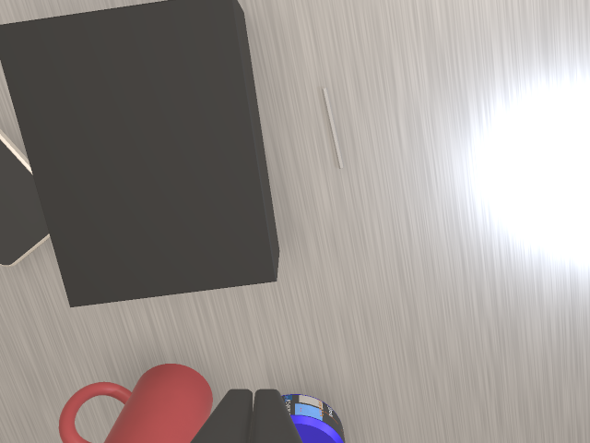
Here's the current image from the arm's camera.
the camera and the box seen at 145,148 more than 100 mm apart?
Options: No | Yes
Yes
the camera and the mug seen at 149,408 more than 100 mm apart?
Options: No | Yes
Yes
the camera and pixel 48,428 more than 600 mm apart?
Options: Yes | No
No
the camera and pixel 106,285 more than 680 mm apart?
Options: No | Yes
No
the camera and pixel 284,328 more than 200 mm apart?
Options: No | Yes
Yes
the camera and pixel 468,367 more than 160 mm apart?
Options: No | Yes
Yes
